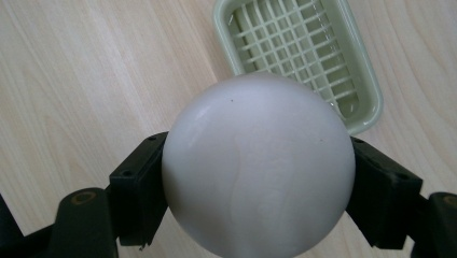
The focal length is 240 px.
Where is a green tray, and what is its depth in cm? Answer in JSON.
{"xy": [302, 51], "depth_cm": 17.0}
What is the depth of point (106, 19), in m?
0.185
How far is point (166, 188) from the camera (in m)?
0.077
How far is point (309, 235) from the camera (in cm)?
7.2
